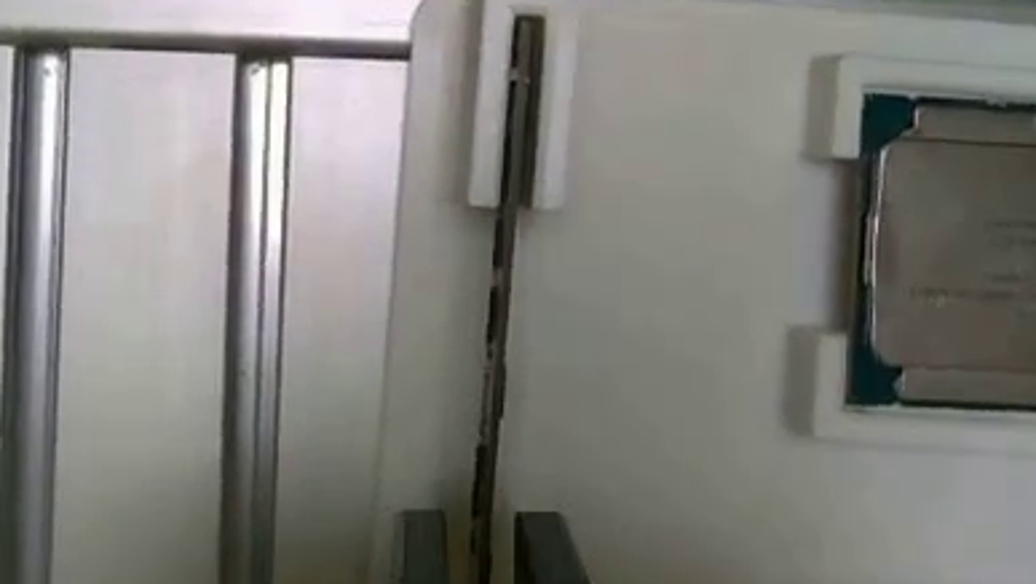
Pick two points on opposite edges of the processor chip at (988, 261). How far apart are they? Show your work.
Physical size: about 5.0 cm
Endpoints: (980, 405), (998, 106)
Size in pixels = sqrt((998 - 980)^2 + (405 - 106)^2) = 300 px
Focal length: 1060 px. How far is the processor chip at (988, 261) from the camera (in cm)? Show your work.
Depth = focal length * physical size / size in pixels = 1060 * 5.0 / 300 = 17.7 cm
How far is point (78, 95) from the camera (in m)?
0.189
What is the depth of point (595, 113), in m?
0.185
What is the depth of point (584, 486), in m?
0.183
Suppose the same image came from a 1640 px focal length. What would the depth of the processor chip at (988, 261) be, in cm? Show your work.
Depth = focal length * physical size / size in pixels = 1640 * 5.0 / 300 = 27.3 cm
